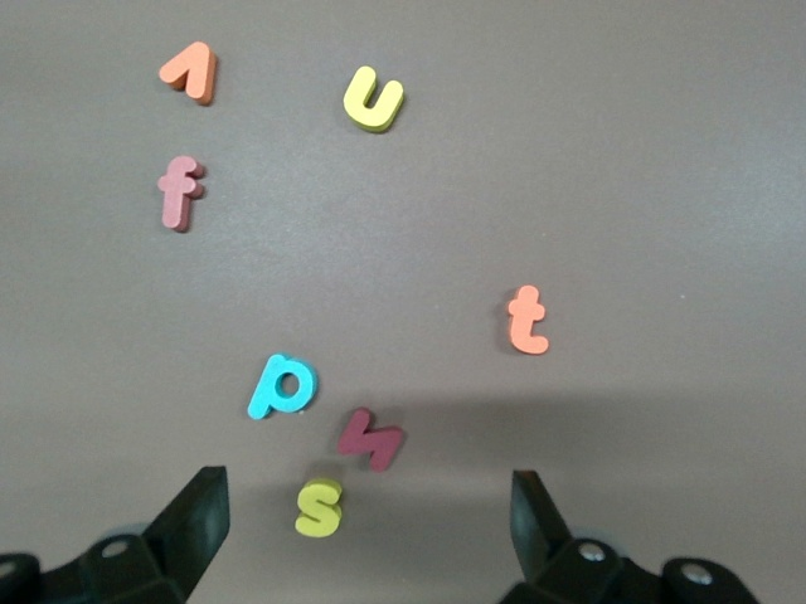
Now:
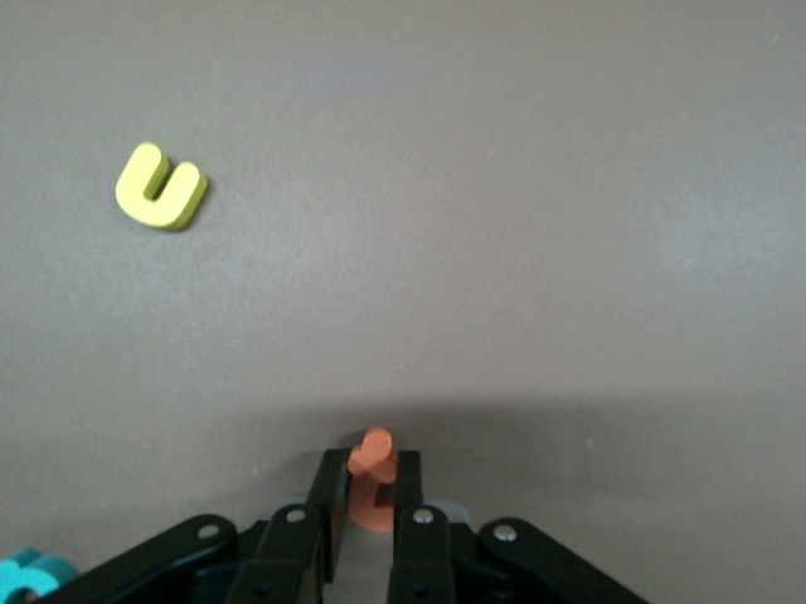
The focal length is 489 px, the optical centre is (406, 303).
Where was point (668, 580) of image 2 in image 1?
[739, 396]
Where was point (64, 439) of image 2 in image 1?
[306, 280]
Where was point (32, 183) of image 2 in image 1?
[278, 97]
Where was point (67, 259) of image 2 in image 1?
[304, 153]
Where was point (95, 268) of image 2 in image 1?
[323, 159]
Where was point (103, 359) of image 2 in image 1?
[331, 224]
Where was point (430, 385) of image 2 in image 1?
[565, 248]
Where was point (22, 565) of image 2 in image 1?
[286, 358]
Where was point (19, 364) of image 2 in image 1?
[274, 227]
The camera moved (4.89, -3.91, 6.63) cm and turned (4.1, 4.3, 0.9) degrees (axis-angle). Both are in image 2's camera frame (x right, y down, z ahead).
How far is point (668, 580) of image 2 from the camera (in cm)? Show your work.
Match in image 1: (739, 396)
Lens distortion: small
Without the rotation = (739, 396) rotated by (-4.1, -4.3, -0.9) degrees = (694, 423)
Shift in y = 423 - 580 = -157 px
Pixels from centre = 423 - 303 = 120 px
Depth = (focal length * move down - pixels from centre * move ahead) / shift = (489 * (-3.91) - 120 * 6.63) / (-157) = (-1911.99 - 795.6) / (-157) = -2707.59 / (-157) = 17.2 cm
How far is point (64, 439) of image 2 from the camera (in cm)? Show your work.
Match in image 1: (306, 280)
Lens distortion: small
Without the rotation = (306, 280) rotated by (-4.1, -4.3, -0.9) degrees = (267, 317)
Shift in x = 267 - 64 = 203 px
Pixels from centre = 267 - 406 = -139 px
Depth = (focal length * move right - pixels from centre * move ahead) / shift = (489 * 4.89 - (-139) * 6.63) / 203 = (2391.21 - (-921.57)) / 203 = 3312.78 / 203 = 16.3 cm
